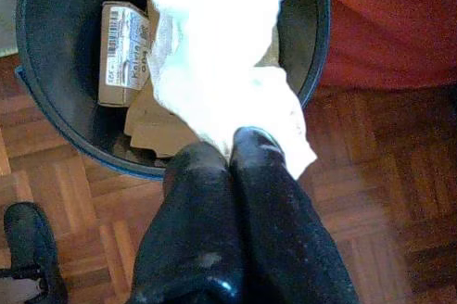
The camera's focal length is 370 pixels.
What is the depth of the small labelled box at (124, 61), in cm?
45.7
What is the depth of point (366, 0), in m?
0.38
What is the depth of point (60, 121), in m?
0.36
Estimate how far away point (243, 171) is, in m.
0.07
